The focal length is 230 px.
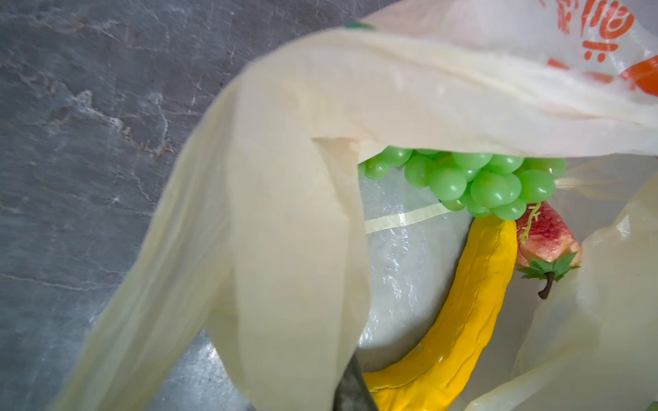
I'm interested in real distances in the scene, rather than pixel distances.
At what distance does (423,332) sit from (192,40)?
227 millimetres

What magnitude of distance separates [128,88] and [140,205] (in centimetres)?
5.0

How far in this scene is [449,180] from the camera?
0.286ft

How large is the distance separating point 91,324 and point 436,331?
0.195 meters

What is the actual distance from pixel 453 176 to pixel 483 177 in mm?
17

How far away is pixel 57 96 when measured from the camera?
94 mm

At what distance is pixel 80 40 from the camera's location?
97 mm

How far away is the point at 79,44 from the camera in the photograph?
0.097 m

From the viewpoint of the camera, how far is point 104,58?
0.330 ft

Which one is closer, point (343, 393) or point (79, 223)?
point (343, 393)

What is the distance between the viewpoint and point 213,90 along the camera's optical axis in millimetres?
118

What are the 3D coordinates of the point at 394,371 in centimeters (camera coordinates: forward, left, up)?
(14.7, -4.2, -10.4)

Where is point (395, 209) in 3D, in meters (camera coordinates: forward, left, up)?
(0.165, -0.048, -0.008)

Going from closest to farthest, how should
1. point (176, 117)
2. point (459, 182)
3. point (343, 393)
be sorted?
point (343, 393)
point (459, 182)
point (176, 117)

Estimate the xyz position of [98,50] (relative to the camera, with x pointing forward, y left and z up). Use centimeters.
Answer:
(10.0, 10.0, 5.9)

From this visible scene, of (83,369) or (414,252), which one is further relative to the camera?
(414,252)

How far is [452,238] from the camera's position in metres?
0.188

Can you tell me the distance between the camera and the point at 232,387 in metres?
0.120

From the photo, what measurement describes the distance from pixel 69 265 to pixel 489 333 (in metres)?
0.228

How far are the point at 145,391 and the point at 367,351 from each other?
0.119 metres

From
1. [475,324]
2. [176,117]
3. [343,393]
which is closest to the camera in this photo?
[343,393]

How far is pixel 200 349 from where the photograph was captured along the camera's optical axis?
114 mm
